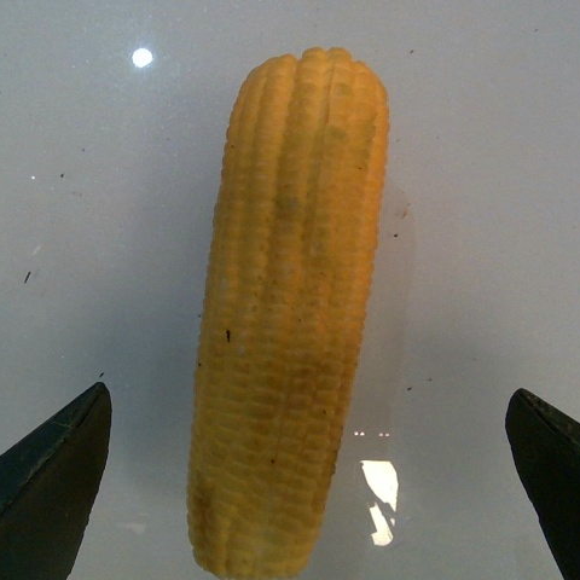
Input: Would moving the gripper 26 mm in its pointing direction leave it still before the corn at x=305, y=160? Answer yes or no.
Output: Yes.
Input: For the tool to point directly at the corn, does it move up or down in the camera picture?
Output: Up.
